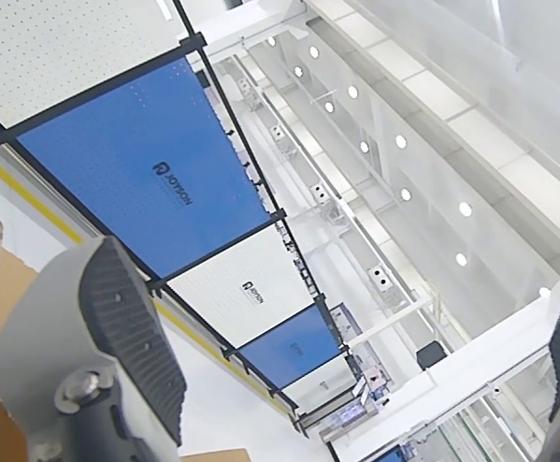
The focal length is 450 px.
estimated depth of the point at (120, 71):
7.8 ft.
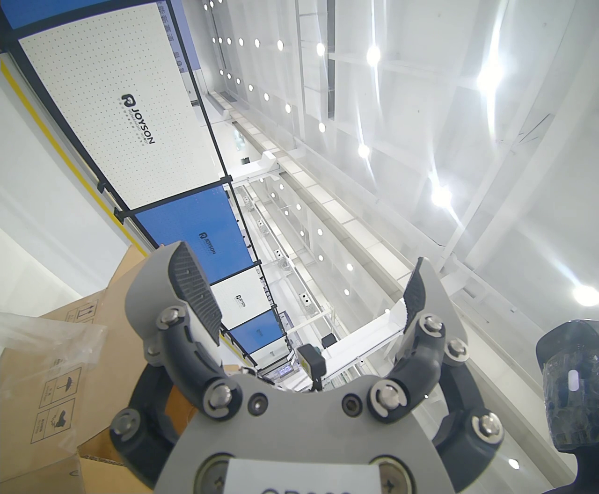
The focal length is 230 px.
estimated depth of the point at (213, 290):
11.5 ft.
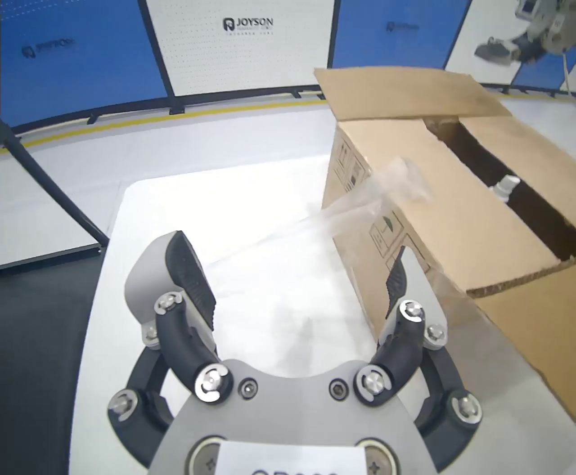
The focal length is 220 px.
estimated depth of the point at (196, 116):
6.3 ft.
